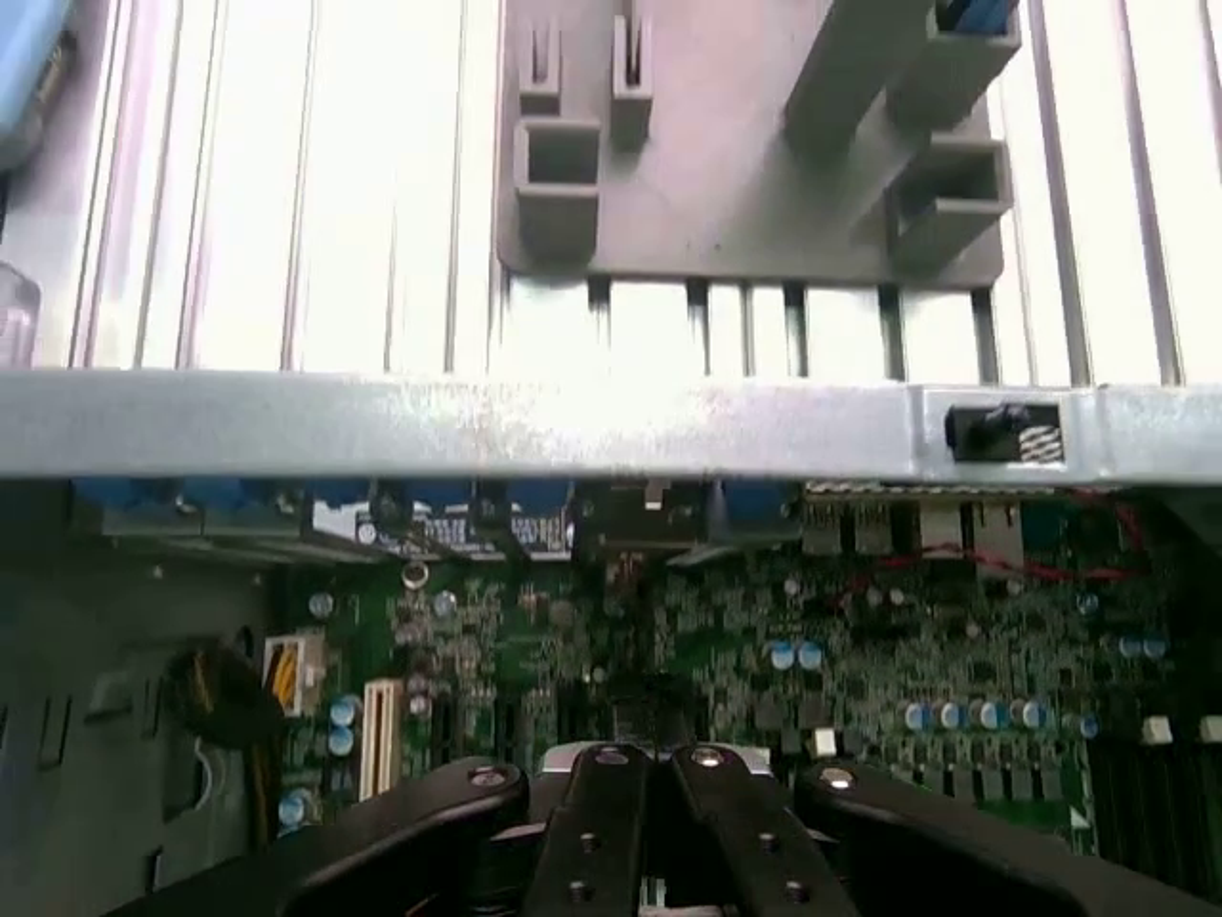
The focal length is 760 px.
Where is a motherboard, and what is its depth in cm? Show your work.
Pixel: (957, 667)
Edges: (326, 662), (1171, 677)
Size in the image = √((1171 - 326)² + (677 - 662)²) = 845 px
True size ≈ 29.4 cm
Distance from the camera = focal length × true size / size in the image = 760 × 29.4 / 845 = 26.4 cm
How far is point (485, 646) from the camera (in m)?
0.254
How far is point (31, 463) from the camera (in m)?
0.111
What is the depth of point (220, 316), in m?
0.288
